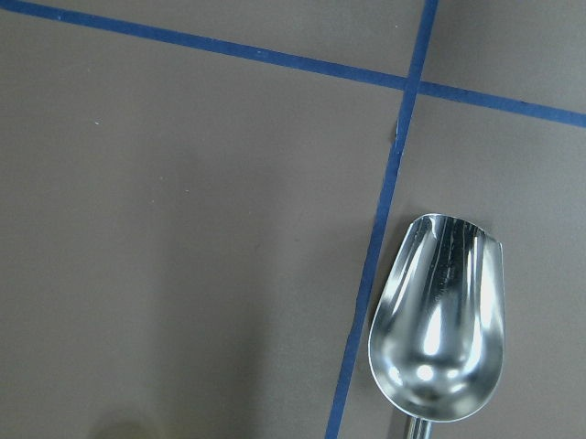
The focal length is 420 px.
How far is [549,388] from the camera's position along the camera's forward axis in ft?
1.124

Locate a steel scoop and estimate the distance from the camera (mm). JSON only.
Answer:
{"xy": [440, 320], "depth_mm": 322}

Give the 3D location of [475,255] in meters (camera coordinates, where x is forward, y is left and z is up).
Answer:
(0.322, -0.138, -0.029)

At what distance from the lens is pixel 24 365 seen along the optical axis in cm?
35.8

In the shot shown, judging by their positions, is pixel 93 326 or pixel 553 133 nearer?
pixel 553 133

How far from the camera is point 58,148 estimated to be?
34.6cm

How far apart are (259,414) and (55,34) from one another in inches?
13.94

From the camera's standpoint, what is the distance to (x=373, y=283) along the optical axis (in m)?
0.342

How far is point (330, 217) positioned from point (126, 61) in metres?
0.207

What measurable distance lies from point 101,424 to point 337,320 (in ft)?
0.722

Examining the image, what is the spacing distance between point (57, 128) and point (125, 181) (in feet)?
0.233

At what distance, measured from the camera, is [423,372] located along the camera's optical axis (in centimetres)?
32.1

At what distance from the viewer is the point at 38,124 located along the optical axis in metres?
0.346

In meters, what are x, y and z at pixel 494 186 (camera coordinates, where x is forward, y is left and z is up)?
(0.334, -0.158, 0.025)

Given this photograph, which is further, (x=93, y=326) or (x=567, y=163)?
(x=93, y=326)

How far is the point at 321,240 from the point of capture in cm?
34.2

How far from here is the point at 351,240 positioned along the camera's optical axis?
341 millimetres
